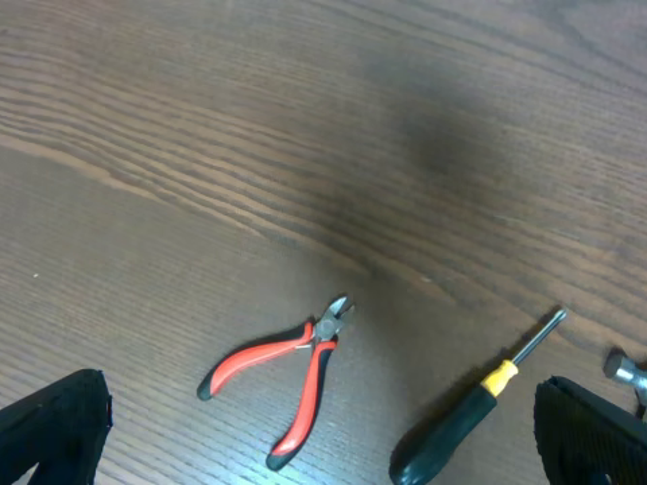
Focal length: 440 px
Question: relative position of the screwdriver wrt fingertips in gripper coords
A rough figure will do. Say it as you would aloud.
Answer: Right by six centimetres, down by fifteen centimetres, forward by ten centimetres

Question: pointing line of jaws within 5 centimetres of the pliers
Answer yes or no.
Answer: No

Question: What is the depth gap between the gripper fingertips and the pliers, along the approach direction only? A rough figure will do. Say it as you would aloud.
Answer: Fifteen centimetres

